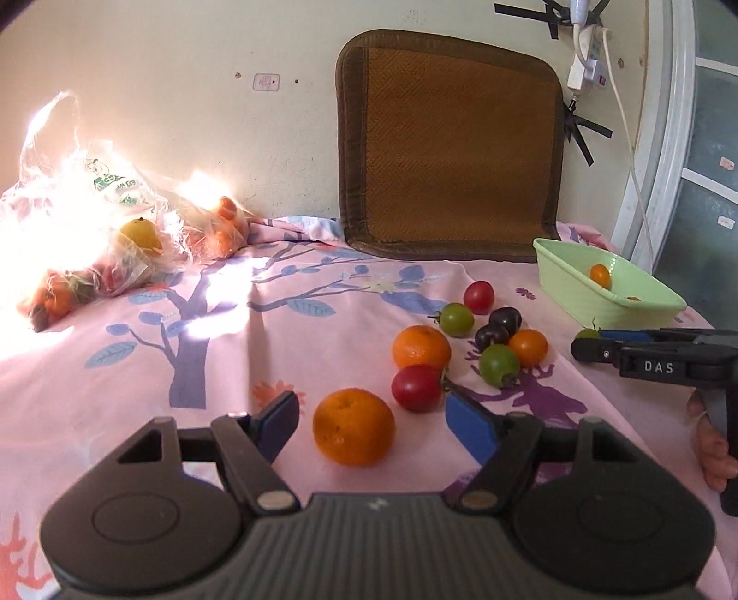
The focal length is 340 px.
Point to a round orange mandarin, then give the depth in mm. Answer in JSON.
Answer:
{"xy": [354, 426], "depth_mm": 150}

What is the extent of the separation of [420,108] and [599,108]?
0.402m

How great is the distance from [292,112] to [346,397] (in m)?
0.383

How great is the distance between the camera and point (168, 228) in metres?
0.284

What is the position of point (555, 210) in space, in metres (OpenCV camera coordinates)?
(0.321, -0.193, 0.544)

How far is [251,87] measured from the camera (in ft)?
1.120

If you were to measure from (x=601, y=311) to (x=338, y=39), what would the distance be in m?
0.444

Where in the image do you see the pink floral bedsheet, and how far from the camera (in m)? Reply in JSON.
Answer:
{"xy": [138, 370], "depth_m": 0.187}

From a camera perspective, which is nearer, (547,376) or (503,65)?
(547,376)

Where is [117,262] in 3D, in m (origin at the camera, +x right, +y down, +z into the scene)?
(-0.254, -0.053, 0.262)

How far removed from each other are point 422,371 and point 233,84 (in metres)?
0.409

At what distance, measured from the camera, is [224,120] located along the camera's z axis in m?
0.355

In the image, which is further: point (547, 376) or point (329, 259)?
point (329, 259)

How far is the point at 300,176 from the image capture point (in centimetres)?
42.9

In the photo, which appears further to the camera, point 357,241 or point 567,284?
point 357,241

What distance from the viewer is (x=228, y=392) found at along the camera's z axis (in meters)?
0.184

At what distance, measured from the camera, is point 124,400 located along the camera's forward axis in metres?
0.164

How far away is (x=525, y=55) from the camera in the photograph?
38.6cm

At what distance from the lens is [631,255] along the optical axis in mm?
632
